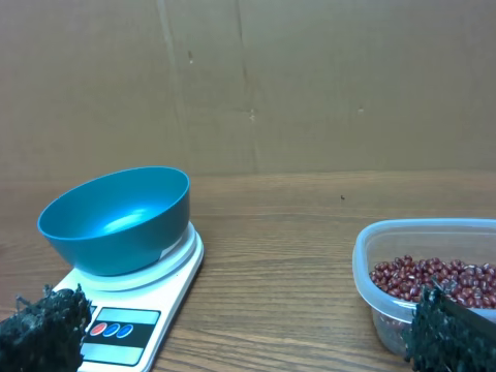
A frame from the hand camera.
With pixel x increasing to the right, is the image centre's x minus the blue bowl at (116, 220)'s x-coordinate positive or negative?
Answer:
positive
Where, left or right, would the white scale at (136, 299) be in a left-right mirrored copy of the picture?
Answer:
right
